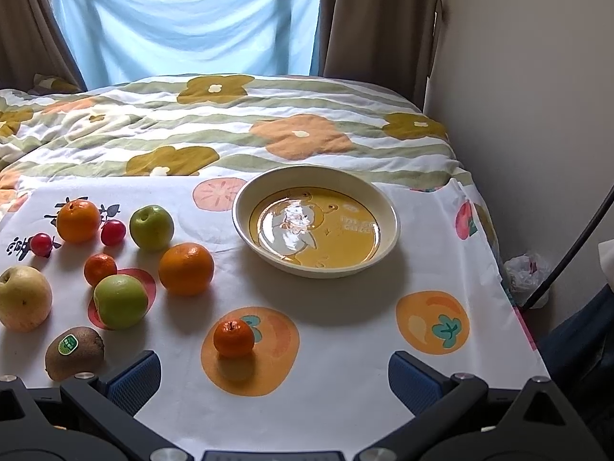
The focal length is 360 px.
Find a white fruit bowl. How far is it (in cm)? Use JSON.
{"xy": [289, 177], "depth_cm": 48.1}
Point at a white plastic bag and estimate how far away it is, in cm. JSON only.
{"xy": [528, 270], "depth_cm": 75.9}
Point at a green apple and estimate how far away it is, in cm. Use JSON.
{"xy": [119, 296], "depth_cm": 31.4}
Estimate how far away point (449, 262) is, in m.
0.410
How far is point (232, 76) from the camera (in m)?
1.249
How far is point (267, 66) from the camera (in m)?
1.527
